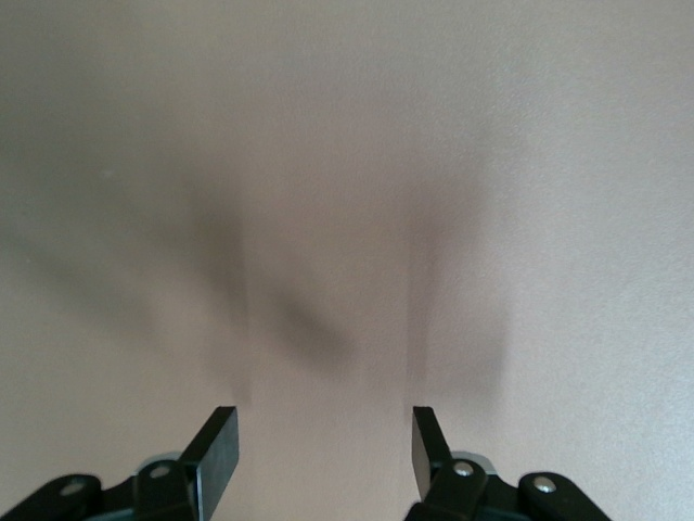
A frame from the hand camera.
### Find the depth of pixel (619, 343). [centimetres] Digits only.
15.0

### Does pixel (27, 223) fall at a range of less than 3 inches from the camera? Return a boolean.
False

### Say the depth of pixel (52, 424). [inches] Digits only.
7.6

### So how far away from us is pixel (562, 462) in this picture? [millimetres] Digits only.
162

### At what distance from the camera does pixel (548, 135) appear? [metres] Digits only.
0.140

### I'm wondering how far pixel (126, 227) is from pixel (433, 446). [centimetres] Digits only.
14.0

